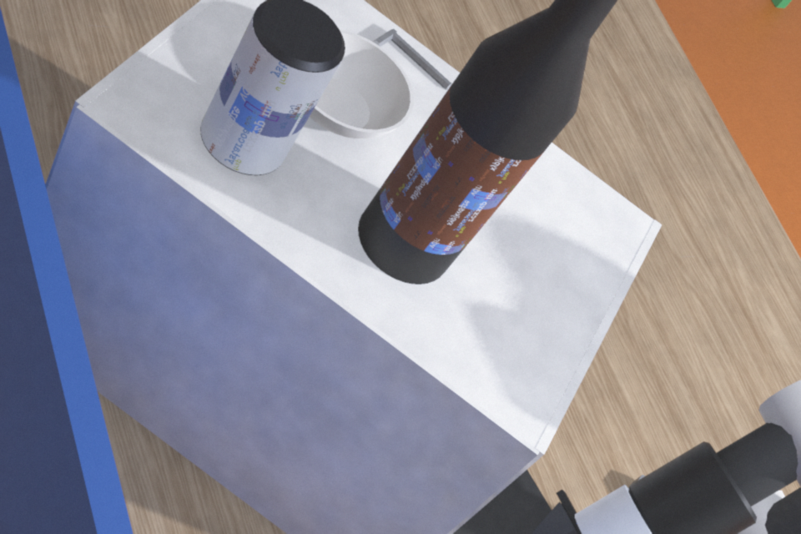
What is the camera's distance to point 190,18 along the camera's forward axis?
96.7cm

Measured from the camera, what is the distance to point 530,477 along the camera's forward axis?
1.229 meters

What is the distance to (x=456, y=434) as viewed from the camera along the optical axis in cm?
89.9

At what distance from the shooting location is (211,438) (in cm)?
104.3

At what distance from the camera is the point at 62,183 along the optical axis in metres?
0.928

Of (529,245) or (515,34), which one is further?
(529,245)

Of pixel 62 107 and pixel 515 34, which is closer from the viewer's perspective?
pixel 515 34

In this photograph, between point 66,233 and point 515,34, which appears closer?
point 515,34

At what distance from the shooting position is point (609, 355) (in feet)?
4.506

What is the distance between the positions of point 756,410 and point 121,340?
764mm

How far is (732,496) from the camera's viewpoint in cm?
88.0

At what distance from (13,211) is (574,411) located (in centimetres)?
68.6

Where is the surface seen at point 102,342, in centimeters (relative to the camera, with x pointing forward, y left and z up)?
(103.0, 24.7, -6.2)

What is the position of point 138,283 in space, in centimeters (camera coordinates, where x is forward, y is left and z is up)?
(96.0, 20.2, -1.3)

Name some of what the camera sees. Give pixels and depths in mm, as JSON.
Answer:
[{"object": "can", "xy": [271, 85], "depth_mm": 827}, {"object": "bowl", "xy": [365, 93], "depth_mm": 998}]

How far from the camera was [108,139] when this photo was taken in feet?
2.873

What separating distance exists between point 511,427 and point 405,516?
0.157 meters

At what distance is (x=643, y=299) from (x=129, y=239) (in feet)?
2.336
